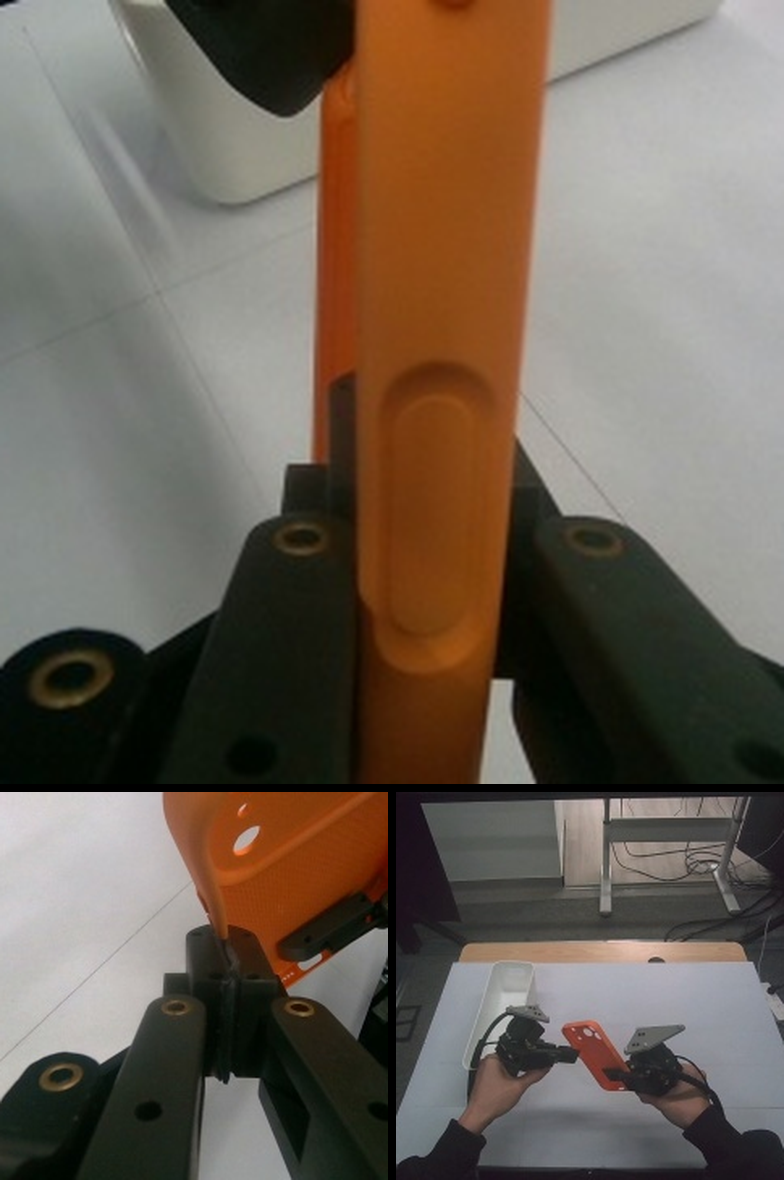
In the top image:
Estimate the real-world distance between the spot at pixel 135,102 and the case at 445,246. ~329 millimeters
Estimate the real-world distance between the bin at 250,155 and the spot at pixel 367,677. ~238 millimeters
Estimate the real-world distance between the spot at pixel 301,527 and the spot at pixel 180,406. ~177 millimeters
